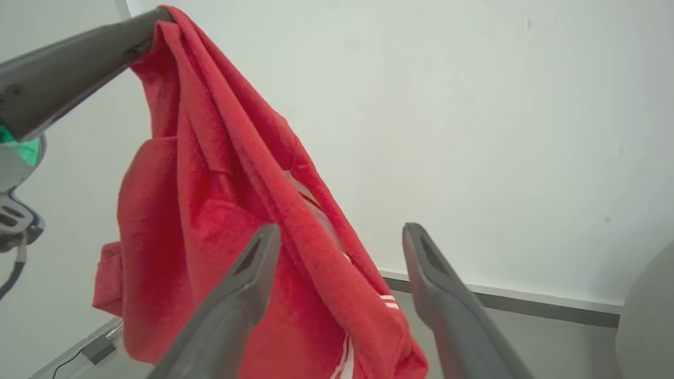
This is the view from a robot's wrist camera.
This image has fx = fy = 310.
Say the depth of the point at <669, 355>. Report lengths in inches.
11.3 inches
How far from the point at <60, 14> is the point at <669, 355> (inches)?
46.9 inches
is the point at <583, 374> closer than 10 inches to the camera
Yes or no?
no
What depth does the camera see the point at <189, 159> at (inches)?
5.8 inches
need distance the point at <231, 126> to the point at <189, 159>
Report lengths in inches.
1.0 inches
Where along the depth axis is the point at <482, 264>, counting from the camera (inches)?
25.8 inches
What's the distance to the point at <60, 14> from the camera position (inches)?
27.5 inches
